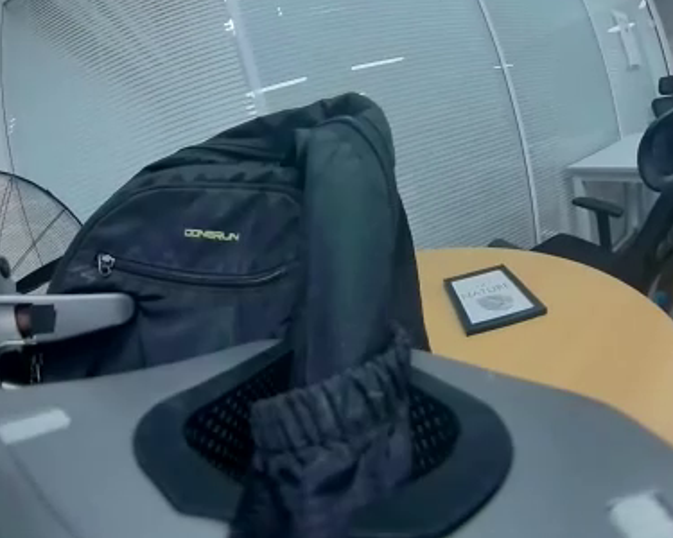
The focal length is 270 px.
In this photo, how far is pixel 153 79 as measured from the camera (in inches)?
26.87

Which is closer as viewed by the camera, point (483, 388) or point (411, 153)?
point (483, 388)

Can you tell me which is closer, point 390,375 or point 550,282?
point 390,375

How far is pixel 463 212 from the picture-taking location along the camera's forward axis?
43.04 inches

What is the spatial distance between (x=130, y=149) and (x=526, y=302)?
121.5 cm

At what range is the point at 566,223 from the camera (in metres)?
1.268

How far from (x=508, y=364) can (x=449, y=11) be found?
1.328 meters

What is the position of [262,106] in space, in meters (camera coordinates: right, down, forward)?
(-0.255, -0.551, 0.801)

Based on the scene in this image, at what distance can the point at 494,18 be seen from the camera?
0.841 metres

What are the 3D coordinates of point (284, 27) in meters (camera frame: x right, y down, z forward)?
(-0.184, -0.848, 0.717)

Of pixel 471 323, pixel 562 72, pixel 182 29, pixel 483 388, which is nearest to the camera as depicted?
pixel 483 388

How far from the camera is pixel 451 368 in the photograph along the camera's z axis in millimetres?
92

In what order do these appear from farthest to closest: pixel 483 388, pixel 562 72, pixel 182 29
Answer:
pixel 562 72 > pixel 182 29 > pixel 483 388

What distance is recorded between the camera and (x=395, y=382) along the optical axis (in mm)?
95

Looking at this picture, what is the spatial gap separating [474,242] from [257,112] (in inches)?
41.35

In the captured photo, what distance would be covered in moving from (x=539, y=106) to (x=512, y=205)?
0.540m

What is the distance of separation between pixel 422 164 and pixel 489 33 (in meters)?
0.758

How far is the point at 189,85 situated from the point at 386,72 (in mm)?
732

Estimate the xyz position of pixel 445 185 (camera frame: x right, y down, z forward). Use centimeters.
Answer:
(45.5, -33.0, 103.7)

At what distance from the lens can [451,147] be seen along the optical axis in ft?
3.252

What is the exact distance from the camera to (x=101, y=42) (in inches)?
22.66

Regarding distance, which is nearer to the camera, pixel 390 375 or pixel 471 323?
pixel 390 375

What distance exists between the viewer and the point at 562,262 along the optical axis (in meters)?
0.532
